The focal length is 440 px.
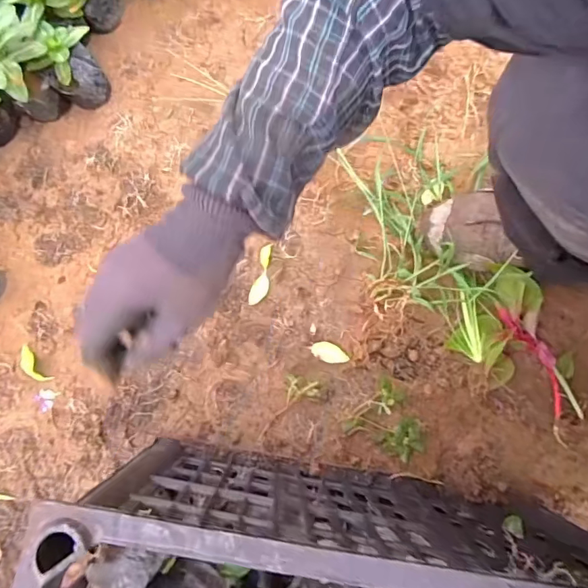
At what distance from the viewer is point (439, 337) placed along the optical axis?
1.868 ft

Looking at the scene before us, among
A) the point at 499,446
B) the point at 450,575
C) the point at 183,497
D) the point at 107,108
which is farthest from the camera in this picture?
the point at 107,108

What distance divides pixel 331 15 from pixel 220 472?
45.2 cm

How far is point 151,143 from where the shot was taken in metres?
0.611

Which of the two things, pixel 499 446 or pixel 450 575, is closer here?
pixel 450 575

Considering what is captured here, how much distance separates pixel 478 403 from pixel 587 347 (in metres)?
0.151

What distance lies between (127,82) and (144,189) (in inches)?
6.79

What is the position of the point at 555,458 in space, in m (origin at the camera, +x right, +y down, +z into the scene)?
(0.306, 0.189, 0.557)

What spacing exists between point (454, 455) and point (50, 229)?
0.582 meters

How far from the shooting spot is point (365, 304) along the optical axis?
1.878 ft

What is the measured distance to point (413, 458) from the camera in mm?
539

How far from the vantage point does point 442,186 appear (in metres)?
0.592

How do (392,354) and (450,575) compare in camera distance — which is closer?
(450,575)

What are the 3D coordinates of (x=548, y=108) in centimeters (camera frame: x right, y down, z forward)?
(12.9, -9.5, 22.2)

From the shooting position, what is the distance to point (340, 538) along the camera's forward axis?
0.355 m

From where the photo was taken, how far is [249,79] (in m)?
0.274

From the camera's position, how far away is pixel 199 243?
0.281m

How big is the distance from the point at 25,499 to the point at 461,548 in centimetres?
47.3

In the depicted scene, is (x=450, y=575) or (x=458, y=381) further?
(x=458, y=381)

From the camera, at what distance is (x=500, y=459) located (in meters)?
0.552

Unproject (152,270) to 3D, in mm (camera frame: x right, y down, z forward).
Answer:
(-87, -15, 267)

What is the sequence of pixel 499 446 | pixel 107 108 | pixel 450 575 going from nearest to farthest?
pixel 450 575, pixel 499 446, pixel 107 108
